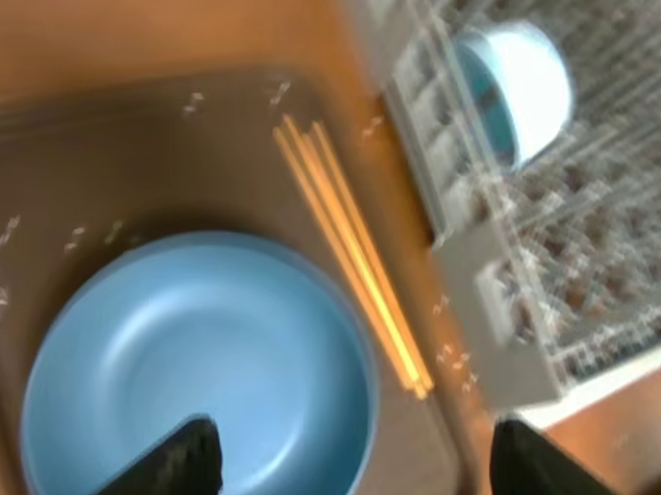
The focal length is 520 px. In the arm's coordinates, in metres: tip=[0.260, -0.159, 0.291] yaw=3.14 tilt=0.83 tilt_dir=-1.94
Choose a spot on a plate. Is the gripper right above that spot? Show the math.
Plate: pixel (210, 329)
Going straight down, the gripper lands at: (197, 429)
Gap right in the picture ≈ 0.003 m
Gap up in the picture ≈ 0.069 m
Picture right, in the arm's axes = (cos(yaw), sin(yaw)) = (cos(3.14), sin(3.14)) = (-1.000, 0.002)
Picture up, in the arm's axes = (-sin(yaw), cos(yaw)) = (-0.002, -1.000)
Move = gap right × picture right + gap up × picture up = 0.003 × (-1.000, 0.002) + 0.069 × (-0.002, -1.000) = (-0.003, -0.069) m
Target = tip + move = (0.260, -0.159) + (-0.003, -0.069) = (0.257, -0.228) m
Length of the move = √((-0.003)² + (-0.069)²) = 0.069 m
Lined up (within 0.02 m)? 0.069 ≥ 0.02, so no
